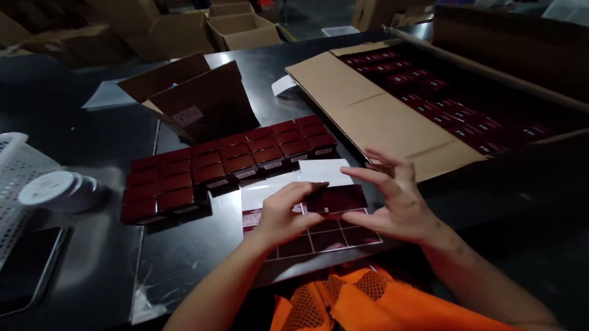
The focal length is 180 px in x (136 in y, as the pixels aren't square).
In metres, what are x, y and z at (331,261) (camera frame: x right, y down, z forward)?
(0.062, 0.215, 0.301)

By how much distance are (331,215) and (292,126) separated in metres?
0.30

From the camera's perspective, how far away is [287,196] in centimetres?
23.1

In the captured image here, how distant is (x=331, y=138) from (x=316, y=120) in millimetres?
87

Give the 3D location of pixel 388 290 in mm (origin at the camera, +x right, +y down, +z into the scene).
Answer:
(143, 252, 270)

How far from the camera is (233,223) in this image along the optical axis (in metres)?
0.35

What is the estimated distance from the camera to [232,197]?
38.4 centimetres

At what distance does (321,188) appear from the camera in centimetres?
23.8

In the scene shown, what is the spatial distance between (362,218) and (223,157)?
1.005 ft

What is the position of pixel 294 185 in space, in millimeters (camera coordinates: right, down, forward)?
(0, 37, 243)

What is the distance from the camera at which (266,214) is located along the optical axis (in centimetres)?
23.2

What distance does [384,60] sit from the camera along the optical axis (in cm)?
54.4

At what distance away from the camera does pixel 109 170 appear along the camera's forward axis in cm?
56.8

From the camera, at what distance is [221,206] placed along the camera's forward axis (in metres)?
0.37

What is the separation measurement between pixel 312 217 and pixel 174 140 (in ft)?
1.63

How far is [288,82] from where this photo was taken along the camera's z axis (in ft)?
1.89

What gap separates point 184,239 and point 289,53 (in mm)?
1041
